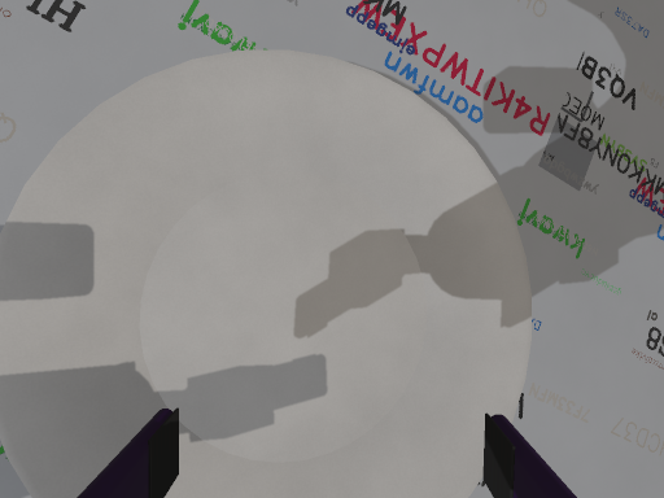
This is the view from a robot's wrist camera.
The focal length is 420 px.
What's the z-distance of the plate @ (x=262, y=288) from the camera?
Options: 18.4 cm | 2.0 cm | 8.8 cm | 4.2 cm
18.4 cm

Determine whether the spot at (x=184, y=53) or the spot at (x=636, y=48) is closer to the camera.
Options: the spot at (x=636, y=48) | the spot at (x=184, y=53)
the spot at (x=184, y=53)

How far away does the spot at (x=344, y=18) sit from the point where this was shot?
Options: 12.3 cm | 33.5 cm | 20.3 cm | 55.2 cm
20.3 cm

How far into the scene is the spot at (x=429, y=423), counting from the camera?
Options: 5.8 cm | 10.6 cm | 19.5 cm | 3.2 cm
19.5 cm

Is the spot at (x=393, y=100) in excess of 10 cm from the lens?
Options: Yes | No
Yes

